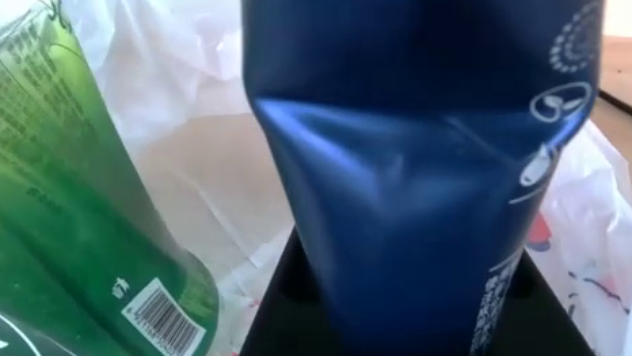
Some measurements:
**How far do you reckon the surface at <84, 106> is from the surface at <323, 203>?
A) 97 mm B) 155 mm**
A

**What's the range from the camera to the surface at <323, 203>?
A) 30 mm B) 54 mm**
B

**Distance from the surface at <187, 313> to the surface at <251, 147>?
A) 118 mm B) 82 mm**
A

